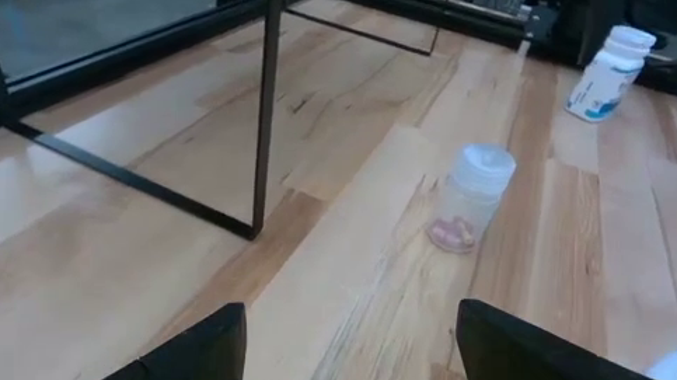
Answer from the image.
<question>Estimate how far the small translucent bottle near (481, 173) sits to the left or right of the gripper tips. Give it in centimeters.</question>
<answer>8.4 centimeters to the right or so.</answer>
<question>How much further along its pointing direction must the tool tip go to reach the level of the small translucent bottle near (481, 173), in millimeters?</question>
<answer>About 153 millimeters.</answer>
